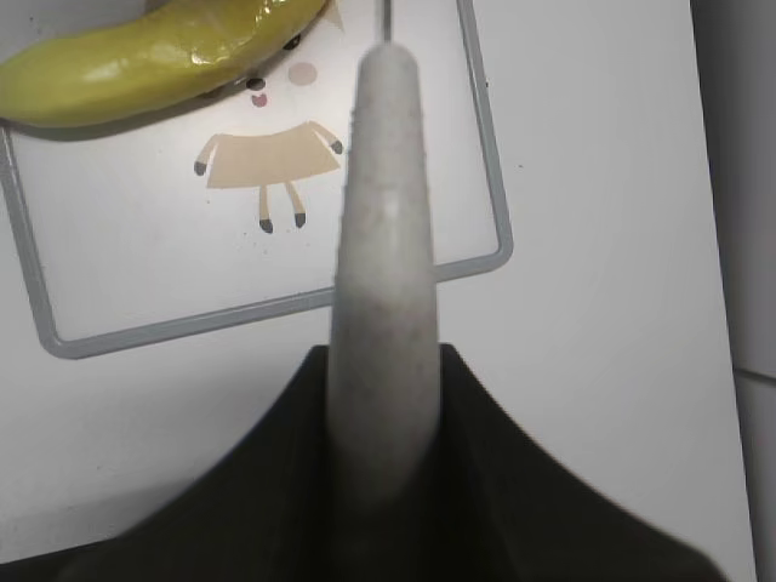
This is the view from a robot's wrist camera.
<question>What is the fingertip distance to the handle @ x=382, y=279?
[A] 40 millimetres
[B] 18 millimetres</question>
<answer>A</answer>
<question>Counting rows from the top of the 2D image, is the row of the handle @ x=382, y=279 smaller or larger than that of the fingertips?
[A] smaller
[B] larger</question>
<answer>A</answer>
